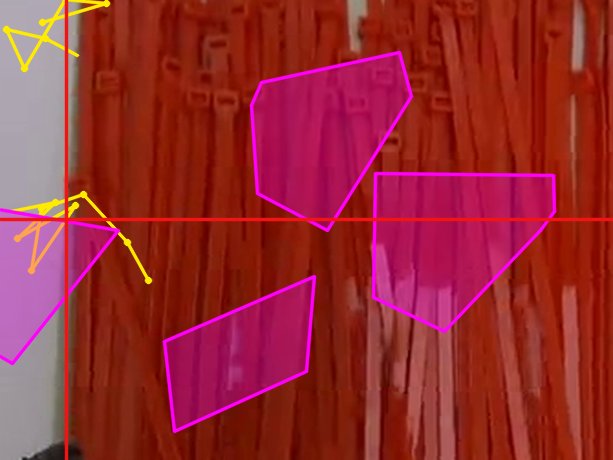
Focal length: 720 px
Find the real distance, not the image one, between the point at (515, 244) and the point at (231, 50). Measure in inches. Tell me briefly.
They're about 5.3 inches apart.

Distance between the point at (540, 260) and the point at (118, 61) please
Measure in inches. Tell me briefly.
~7.2 inches

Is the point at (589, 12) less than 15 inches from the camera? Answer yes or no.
Yes

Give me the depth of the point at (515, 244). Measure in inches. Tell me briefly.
Close to 10.6 inches.

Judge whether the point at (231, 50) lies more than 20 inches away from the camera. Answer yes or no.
No

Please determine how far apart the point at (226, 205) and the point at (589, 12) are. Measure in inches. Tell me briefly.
6.6 inches or so.

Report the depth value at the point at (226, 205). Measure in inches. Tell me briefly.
The depth is 11.0 inches.

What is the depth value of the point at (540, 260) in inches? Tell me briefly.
The point at (540, 260) sits about 10.4 inches away.

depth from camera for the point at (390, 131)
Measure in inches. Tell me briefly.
I'd say 10.9 inches.

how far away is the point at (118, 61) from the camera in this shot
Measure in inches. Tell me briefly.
Depth: 11.5 inches.

